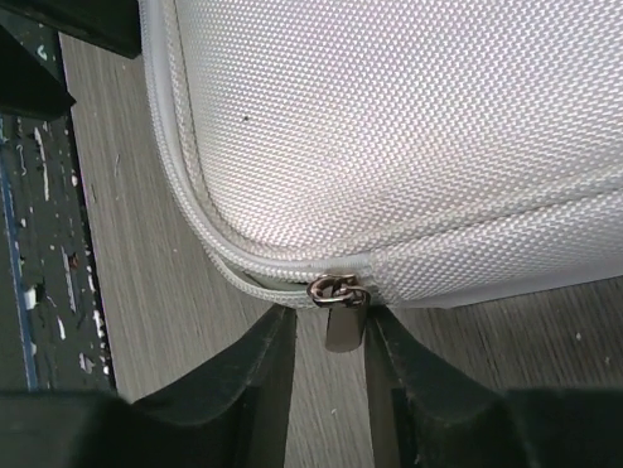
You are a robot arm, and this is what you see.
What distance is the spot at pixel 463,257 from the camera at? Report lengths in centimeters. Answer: 10.9cm
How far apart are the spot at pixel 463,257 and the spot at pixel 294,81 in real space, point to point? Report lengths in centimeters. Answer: 6.0cm
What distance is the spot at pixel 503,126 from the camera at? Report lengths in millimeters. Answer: 106mm
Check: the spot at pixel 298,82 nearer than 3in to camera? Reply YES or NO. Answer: NO
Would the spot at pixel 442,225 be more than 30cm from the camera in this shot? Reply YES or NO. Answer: NO
